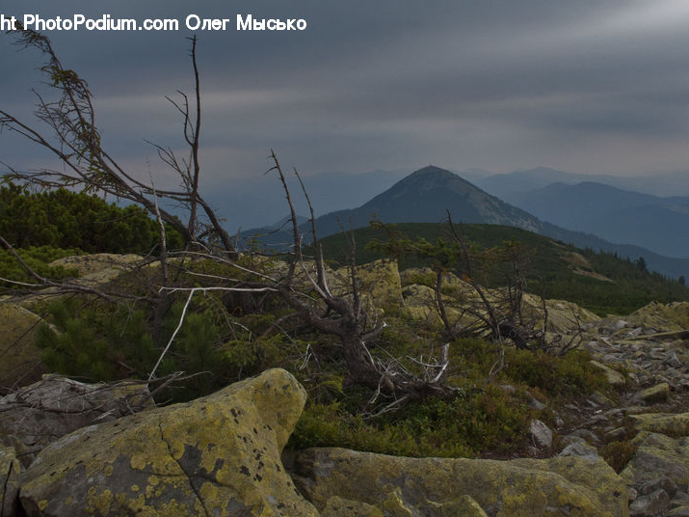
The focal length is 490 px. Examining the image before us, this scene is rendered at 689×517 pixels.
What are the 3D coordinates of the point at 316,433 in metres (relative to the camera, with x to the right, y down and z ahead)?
(-0.31, 2.01, 5.65)

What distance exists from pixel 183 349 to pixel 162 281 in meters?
1.38

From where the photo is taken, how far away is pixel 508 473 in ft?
15.9

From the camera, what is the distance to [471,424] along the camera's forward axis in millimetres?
7504

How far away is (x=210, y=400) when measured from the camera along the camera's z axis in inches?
172

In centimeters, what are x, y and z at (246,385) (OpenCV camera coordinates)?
(-95, 123, 482)

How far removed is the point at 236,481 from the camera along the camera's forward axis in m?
3.65

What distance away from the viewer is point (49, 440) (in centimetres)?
528

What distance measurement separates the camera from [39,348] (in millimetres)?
7492

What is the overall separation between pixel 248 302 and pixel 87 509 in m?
6.10

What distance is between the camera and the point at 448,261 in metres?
15.6

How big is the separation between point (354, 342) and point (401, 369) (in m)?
1.38

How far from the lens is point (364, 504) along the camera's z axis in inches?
167

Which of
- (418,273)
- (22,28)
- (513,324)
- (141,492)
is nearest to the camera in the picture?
(141,492)

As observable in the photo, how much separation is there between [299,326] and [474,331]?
5960mm

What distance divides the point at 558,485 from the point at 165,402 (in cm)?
478

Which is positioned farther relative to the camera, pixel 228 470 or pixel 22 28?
pixel 22 28

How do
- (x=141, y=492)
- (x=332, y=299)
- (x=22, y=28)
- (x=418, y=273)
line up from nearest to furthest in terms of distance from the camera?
1. (x=141, y=492)
2. (x=332, y=299)
3. (x=22, y=28)
4. (x=418, y=273)

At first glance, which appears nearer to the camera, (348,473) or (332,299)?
(348,473)

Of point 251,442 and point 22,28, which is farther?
point 22,28

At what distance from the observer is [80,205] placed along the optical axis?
2627 centimetres

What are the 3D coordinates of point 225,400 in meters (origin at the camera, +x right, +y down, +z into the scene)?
(-1.01, 1.22, 4.26)

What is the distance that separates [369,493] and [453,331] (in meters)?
8.16
